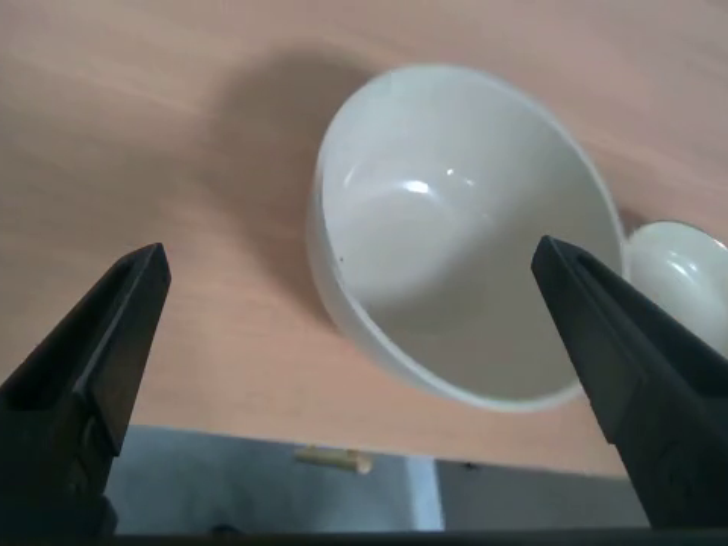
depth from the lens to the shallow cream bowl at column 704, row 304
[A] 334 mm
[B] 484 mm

A

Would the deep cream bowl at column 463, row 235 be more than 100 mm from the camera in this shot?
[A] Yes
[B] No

A

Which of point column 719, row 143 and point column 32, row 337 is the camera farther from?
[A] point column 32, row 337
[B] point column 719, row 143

B

